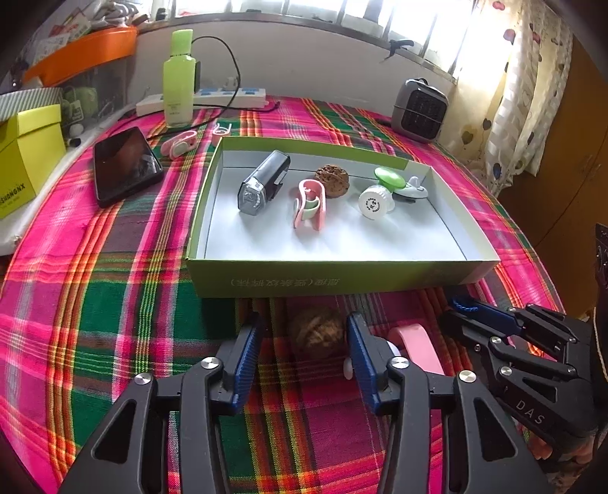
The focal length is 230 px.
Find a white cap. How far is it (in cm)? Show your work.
Position in the image: (374, 201)
Edge pixels: (366, 188), (384, 215)
Apparent span = √((384 − 366)² + (215 − 188)²) = 32 px
Actual span ≈ 2.7 cm
Distance from the camera = focal length × actual span / apparent span = 230 × 2.7 / 32 = 19.4 cm
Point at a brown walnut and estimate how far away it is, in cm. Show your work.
Position in the image: (317, 334)
Edge pixels: (316, 306), (316, 358)
Apparent span = 358 − 306 = 52 px
Actual span ≈ 2.8 cm
Distance from the camera = focal length × actual span / apparent span = 230 × 2.8 / 52 = 12.4 cm
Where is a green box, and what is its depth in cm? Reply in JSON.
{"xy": [342, 276], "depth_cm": 12.8}
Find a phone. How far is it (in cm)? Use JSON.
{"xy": [124, 163], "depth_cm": 18.1}
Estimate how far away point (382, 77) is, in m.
0.490
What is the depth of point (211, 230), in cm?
15.9
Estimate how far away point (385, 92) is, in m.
0.528
